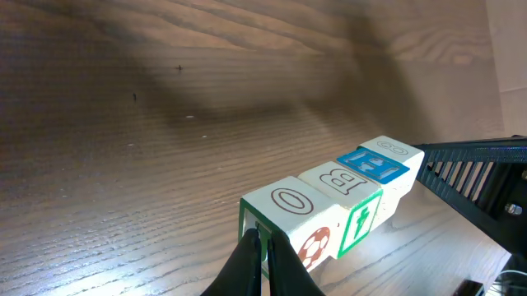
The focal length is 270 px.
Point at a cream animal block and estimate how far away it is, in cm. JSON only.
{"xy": [352, 190], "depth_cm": 11.4}
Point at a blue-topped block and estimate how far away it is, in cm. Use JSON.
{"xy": [377, 167], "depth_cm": 13.2}
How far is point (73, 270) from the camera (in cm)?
14.8
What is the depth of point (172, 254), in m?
0.180
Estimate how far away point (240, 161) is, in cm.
21.7
